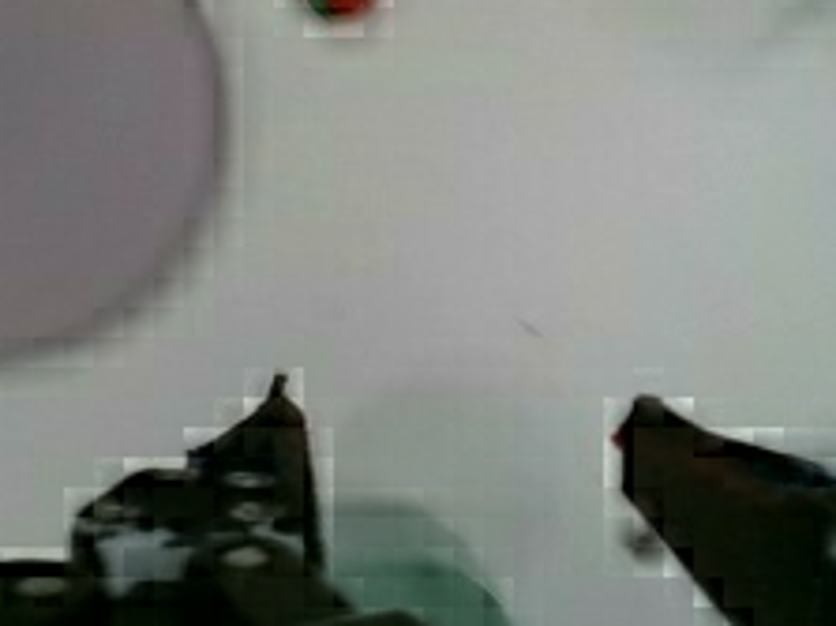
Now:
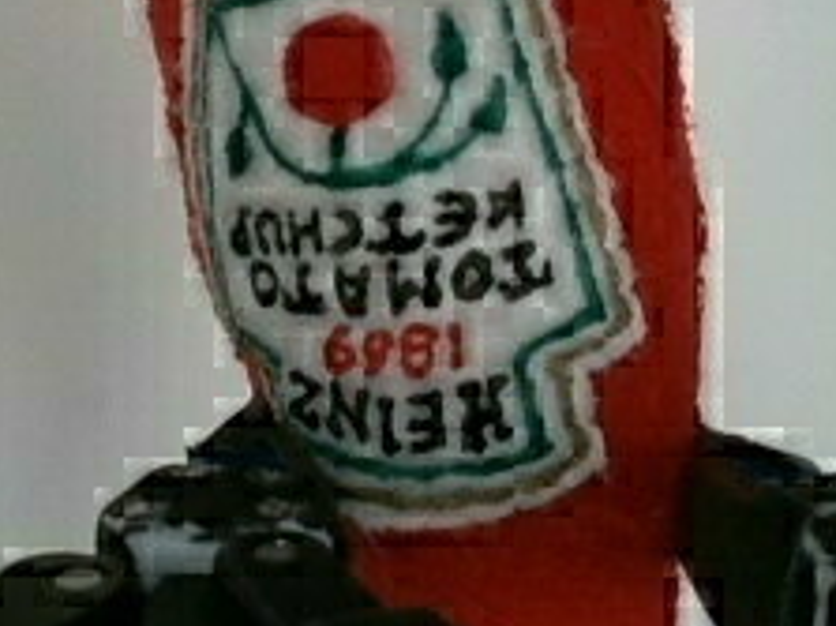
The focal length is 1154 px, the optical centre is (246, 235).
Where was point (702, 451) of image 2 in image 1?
on the gripper
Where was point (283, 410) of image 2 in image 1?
moved
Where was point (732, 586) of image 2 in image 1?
on the gripper
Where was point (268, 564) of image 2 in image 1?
on the gripper
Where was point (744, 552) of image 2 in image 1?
on the gripper
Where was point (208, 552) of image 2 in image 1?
on the gripper
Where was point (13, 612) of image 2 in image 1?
on the gripper
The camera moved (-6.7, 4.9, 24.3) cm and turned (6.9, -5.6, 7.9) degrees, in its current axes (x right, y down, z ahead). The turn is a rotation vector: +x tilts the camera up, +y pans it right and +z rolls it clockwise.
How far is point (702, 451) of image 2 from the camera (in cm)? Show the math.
Same point in image 1: it moves with the camera, so can't triangulate
Depth by eye: about 14.8 cm
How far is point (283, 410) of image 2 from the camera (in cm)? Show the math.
Same point in image 1: it moved, so can't triangulate
Depth by eye: about 15.8 cm
